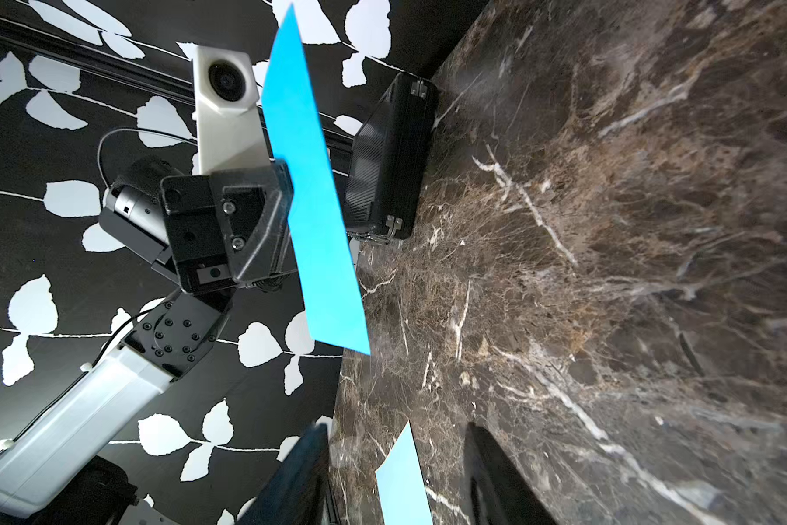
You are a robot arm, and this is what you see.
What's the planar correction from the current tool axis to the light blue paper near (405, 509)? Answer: right 1.4 cm, down 27.4 cm
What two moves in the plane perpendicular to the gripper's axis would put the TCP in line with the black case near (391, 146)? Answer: left 0.4 cm, up 4.9 cm
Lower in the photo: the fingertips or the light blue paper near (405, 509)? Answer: the light blue paper near (405, 509)
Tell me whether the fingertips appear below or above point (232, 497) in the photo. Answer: above
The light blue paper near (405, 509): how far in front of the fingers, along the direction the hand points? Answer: around 11.6 cm
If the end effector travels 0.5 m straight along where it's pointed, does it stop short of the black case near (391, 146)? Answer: no
